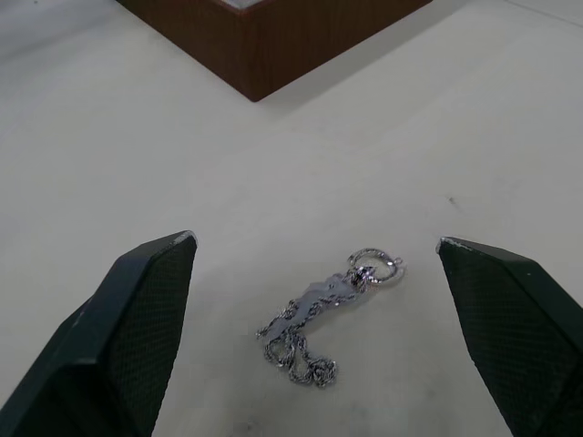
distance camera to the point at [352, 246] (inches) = 5.4
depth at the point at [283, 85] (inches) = 7.9
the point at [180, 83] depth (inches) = 8.1
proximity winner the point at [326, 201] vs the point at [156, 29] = point at [326, 201]
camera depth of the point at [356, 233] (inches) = 5.5
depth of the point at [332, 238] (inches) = 5.5
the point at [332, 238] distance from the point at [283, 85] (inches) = 4.1
